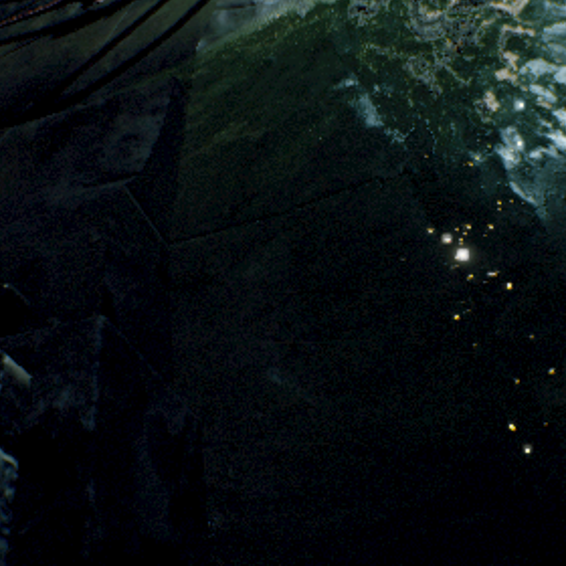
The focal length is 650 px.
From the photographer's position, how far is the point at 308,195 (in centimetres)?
189

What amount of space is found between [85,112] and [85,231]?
111cm

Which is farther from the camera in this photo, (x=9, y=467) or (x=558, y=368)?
(x=558, y=368)

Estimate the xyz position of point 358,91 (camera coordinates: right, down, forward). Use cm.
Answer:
(26, -66, 218)

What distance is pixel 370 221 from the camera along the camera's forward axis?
68.2 inches

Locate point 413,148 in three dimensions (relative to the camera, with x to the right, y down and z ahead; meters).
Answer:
(0.42, -0.45, 2.08)

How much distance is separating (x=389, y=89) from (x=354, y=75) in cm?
16

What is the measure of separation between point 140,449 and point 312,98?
1.51 metres

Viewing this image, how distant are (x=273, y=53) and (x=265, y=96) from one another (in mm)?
319

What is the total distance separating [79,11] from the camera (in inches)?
147

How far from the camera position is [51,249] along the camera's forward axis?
1.53 metres

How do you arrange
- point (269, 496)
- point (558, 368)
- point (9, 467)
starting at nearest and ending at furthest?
1. point (9, 467)
2. point (269, 496)
3. point (558, 368)

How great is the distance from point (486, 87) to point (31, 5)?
11.2 feet

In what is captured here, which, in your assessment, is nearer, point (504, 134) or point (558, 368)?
point (558, 368)

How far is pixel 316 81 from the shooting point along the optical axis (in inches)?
91.0

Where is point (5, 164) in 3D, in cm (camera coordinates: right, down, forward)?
(-103, -45, 237)

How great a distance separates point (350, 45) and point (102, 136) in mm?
994

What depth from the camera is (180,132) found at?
2252mm

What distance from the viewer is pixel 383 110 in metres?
2.28

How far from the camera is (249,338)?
5.16ft

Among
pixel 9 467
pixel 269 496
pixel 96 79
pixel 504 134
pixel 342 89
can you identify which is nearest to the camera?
pixel 9 467

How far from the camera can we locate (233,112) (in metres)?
2.32
